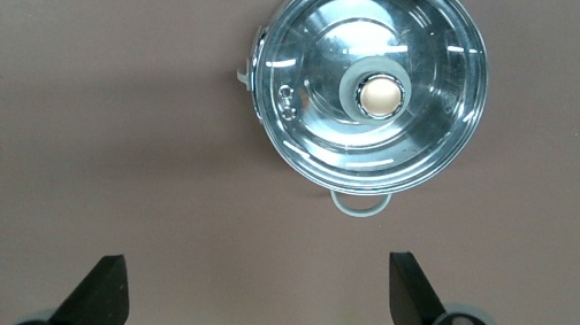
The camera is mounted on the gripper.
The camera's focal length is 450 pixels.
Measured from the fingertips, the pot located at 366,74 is 27.8 cm away.
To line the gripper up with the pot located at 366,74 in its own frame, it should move 8.6 cm to the right and 5.4 cm up.
